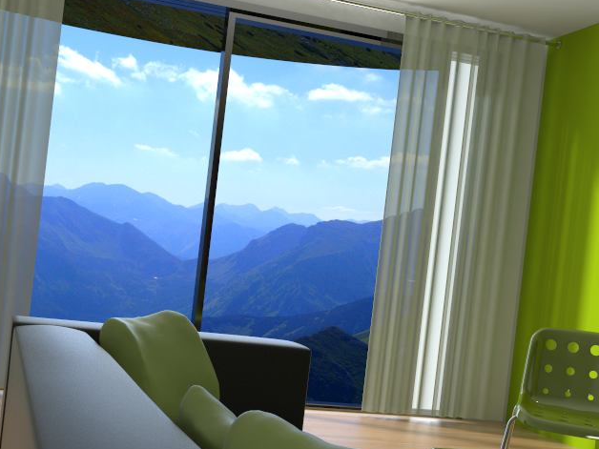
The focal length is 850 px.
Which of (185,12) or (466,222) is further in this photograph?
(185,12)

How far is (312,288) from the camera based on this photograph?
1151 centimetres

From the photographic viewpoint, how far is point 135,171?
36.7ft

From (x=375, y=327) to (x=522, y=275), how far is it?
1191 mm

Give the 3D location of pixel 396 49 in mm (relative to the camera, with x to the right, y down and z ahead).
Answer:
(628, -1146, 5671)

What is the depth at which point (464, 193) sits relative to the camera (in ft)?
18.5

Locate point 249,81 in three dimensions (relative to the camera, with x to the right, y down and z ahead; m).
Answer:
(-0.69, -1.94, 11.61)

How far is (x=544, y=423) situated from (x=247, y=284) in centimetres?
833

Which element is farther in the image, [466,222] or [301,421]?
[466,222]

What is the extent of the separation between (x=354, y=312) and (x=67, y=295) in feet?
12.6

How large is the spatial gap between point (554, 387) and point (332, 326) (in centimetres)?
777

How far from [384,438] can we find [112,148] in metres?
7.37

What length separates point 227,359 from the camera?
2803 millimetres

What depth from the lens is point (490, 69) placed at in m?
5.71

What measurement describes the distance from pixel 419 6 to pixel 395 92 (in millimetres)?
6061

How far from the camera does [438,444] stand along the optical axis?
4.73 metres

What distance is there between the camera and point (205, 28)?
37.8 ft

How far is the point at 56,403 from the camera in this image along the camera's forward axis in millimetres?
1368

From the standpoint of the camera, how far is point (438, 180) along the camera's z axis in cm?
556

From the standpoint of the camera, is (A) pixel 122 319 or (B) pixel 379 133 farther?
(B) pixel 379 133

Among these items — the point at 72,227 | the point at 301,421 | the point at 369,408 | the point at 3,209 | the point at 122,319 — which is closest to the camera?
the point at 122,319

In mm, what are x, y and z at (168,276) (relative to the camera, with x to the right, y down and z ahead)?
(-1771, 708, 11309)

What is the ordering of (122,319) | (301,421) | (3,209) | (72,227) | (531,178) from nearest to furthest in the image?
(122,319) < (301,421) < (3,209) < (531,178) < (72,227)
